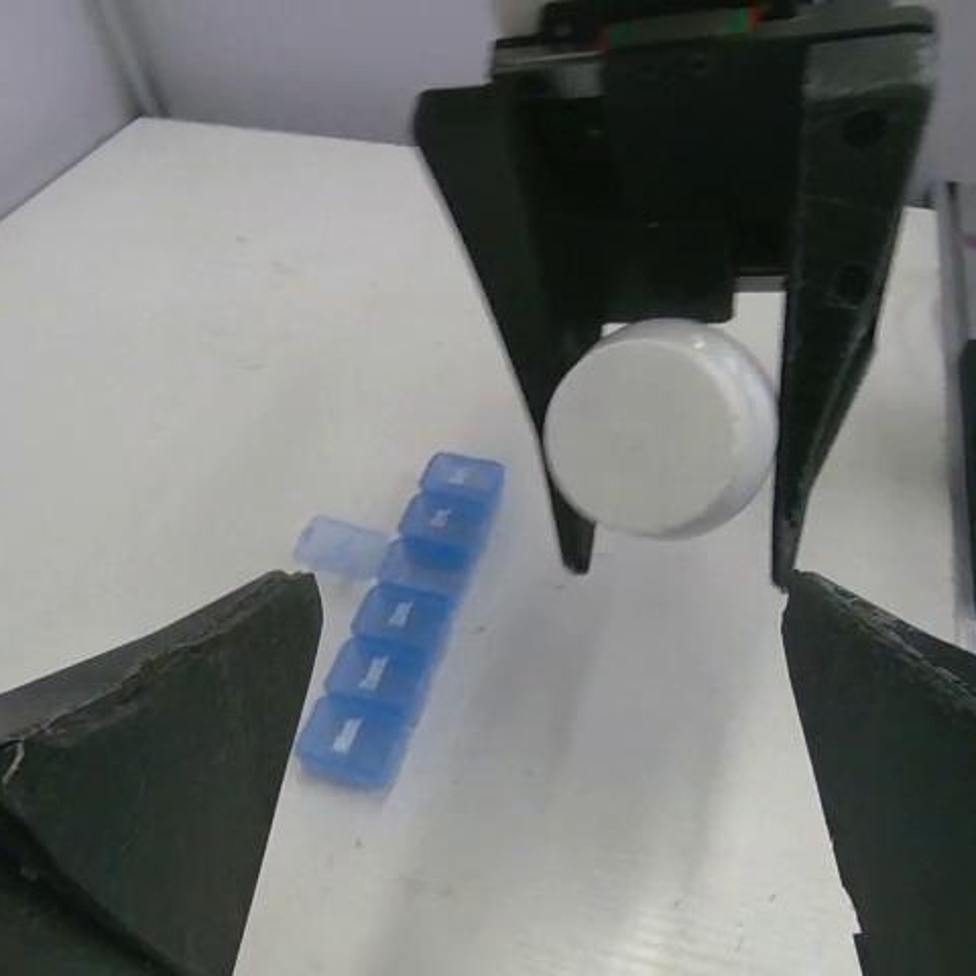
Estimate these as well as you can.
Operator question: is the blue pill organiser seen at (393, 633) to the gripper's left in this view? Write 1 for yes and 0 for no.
1

